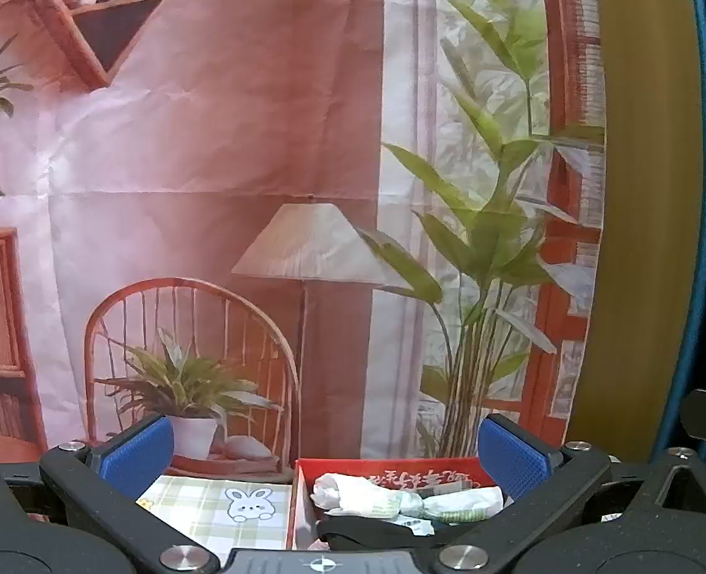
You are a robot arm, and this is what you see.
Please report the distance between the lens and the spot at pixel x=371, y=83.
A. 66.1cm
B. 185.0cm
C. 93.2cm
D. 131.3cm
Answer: A
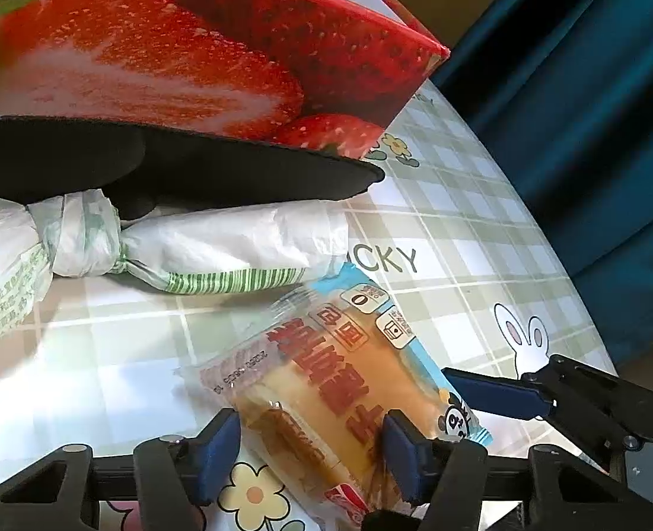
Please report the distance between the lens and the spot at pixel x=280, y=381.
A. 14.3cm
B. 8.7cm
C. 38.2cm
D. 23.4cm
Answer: A
